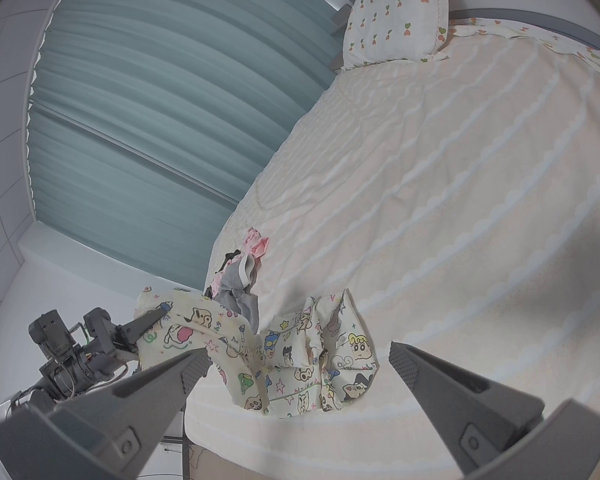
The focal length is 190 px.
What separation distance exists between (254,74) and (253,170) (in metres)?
0.738

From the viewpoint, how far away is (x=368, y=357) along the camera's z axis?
23.3cm

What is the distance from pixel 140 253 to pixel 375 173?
2.659m

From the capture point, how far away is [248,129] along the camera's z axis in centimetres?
133.1

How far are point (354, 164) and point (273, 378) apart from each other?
1.679 ft

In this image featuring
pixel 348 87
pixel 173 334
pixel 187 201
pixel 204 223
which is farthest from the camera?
pixel 204 223

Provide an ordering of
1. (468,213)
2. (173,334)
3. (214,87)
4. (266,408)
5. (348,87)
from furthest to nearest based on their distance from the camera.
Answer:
(214,87)
(348,87)
(266,408)
(173,334)
(468,213)

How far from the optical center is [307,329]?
0.299 meters

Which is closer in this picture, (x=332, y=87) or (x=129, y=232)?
(x=332, y=87)

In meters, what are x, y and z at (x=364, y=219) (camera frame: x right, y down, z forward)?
(0.123, -0.040, 0.360)

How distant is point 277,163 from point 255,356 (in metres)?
0.960

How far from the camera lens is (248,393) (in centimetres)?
29.0

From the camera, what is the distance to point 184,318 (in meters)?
0.257

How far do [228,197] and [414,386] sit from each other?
1836 millimetres

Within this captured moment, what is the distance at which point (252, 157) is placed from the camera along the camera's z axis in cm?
148.6

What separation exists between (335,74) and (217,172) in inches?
47.24

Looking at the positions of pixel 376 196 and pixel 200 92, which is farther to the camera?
pixel 200 92

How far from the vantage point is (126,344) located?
0.599 ft

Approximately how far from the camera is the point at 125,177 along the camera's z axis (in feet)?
4.441

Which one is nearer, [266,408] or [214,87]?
[266,408]

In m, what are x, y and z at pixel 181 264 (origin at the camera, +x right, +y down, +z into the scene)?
(-1.499, 0.295, 2.201)

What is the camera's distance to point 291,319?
1.197 ft

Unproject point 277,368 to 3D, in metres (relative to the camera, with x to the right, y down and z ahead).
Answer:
(-0.043, 0.252, 0.335)
